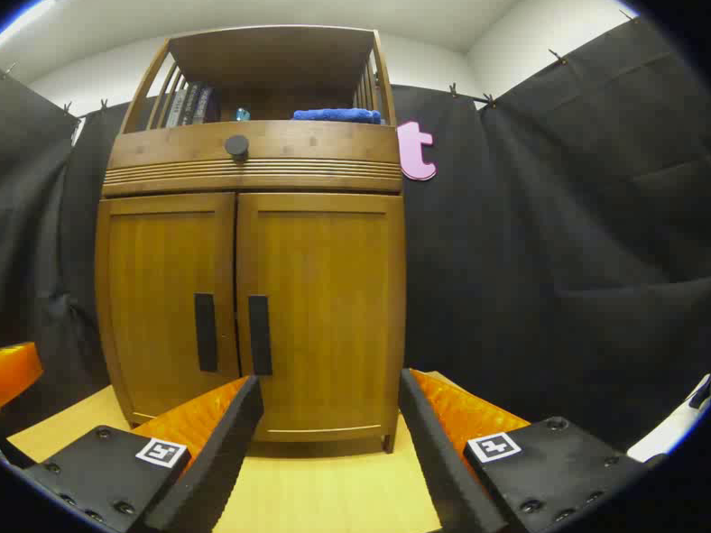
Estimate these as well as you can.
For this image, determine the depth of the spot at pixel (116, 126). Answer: 0.815 meters
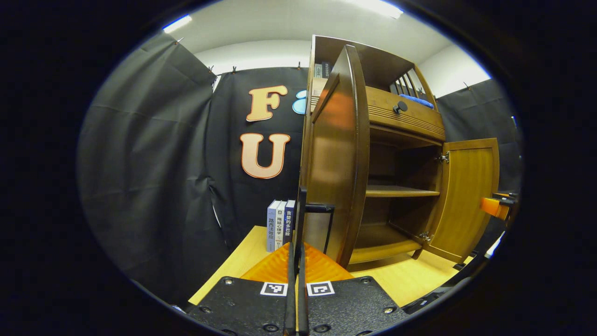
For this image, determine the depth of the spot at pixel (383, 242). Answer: 0.528 meters
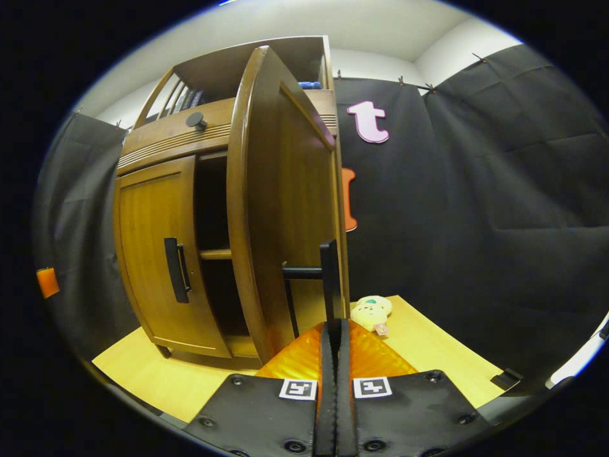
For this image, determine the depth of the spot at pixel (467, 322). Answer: 0.677 meters
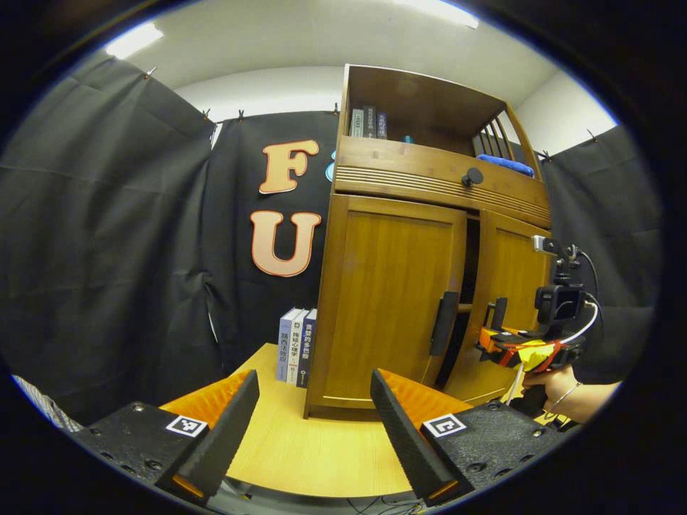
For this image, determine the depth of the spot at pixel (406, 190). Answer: 0.407 meters
